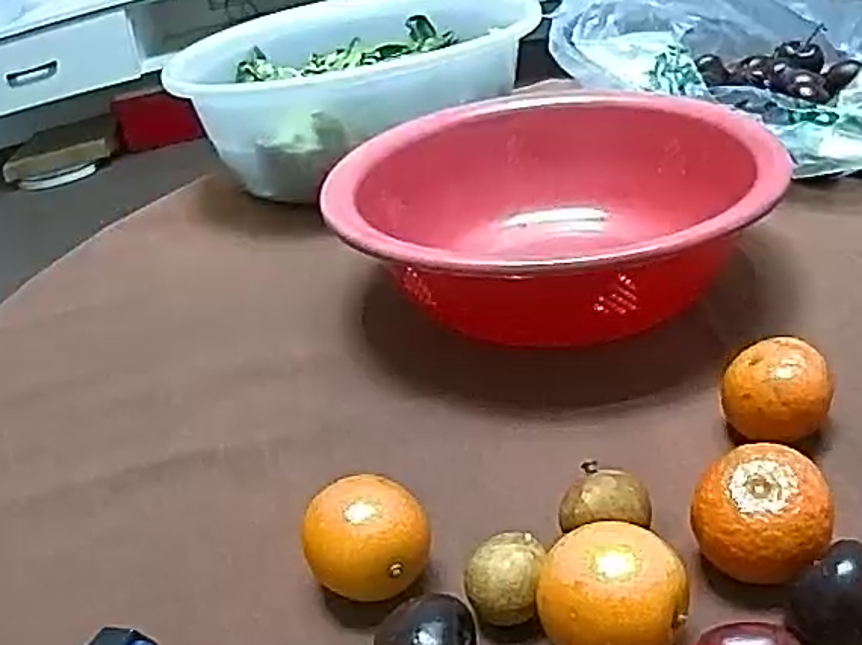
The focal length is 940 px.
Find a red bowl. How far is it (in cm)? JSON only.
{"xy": [536, 222], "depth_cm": 46.3}
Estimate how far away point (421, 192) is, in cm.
44.2
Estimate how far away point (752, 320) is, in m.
0.377
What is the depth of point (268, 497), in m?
0.312
